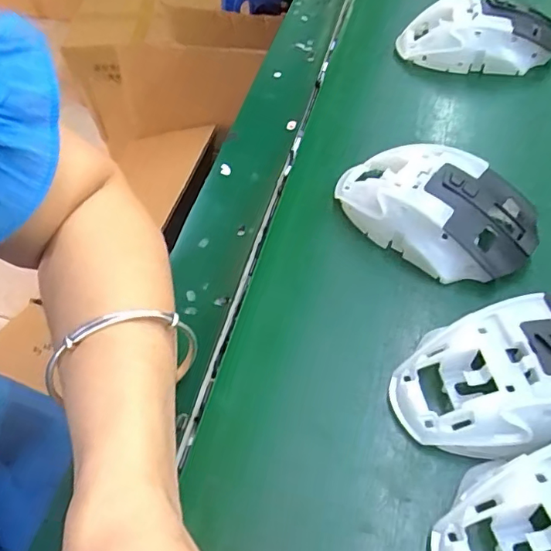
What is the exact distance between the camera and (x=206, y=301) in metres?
0.297

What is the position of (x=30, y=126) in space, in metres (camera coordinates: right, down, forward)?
(-0.109, -0.066, 0.226)

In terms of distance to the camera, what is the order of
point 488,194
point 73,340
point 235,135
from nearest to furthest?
1. point 73,340
2. point 488,194
3. point 235,135

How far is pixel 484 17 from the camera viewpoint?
38.7 cm

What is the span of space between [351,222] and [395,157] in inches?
1.85

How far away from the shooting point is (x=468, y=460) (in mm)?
240

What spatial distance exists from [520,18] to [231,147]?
231 mm

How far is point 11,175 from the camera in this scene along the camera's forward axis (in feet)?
0.723

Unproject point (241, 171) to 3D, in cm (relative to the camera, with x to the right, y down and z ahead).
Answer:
(-2.4, -7.2, 36.0)

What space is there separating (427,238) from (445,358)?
0.238 ft

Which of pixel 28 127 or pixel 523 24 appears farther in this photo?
pixel 523 24

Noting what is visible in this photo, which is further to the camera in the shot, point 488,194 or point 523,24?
point 523,24

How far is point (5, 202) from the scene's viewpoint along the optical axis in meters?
0.220

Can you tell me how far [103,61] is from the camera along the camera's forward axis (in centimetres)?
151.9

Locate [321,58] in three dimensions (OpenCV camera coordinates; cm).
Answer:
(3.8, -17.9, 43.1)

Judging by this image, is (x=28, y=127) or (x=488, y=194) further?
(x=488, y=194)

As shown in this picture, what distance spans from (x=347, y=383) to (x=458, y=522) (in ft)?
0.264

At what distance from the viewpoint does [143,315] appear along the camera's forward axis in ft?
0.757

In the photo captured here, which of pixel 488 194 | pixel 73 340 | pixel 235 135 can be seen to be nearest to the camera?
pixel 73 340

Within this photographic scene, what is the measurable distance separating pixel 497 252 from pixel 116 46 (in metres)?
1.489

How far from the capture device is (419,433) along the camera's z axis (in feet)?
0.801

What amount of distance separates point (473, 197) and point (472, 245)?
0.085 ft

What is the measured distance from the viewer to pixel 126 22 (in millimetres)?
1518
